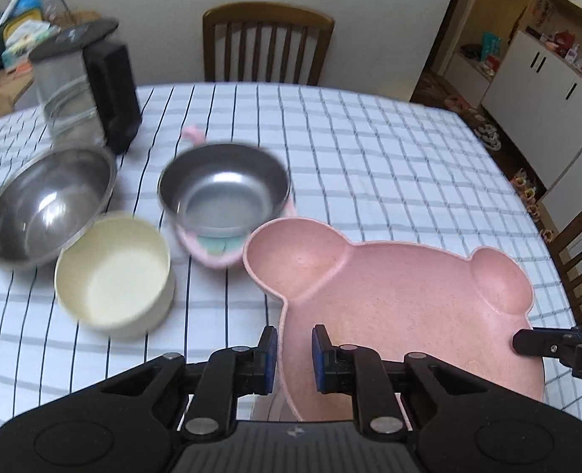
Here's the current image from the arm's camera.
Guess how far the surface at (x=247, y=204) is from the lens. ~12.5 inches
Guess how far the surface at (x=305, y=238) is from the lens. ~7.7 inches
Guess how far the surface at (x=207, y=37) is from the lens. ~34.5 inches
